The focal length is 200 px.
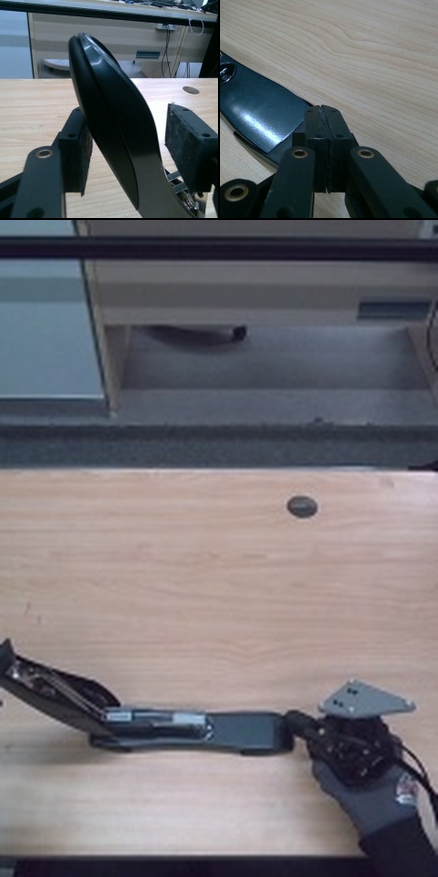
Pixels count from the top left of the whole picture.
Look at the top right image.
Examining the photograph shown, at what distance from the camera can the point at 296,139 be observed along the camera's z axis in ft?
0.28

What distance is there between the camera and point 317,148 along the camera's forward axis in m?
0.08

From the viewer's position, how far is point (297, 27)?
21.5cm

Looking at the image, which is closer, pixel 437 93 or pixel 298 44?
pixel 437 93

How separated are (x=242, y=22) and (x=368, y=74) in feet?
0.54

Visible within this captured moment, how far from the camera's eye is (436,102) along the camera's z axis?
0.16 meters

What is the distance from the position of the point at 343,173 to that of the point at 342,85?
98mm

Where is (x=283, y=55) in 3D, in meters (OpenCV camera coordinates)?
(-0.044, -0.053, 0.189)

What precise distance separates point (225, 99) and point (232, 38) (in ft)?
0.34

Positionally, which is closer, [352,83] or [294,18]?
[352,83]

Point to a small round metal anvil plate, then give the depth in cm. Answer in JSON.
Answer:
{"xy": [220, 74], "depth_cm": 15.2}

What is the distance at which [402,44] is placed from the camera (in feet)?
0.64

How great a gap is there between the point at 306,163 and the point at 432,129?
0.360ft

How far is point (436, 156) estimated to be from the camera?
0.13m

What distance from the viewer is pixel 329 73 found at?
0.572 feet

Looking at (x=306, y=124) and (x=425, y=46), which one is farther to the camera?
(x=425, y=46)

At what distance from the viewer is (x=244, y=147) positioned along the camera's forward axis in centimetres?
13.3

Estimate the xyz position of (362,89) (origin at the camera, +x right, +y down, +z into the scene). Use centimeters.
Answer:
(2.6, -1.6, 16.3)
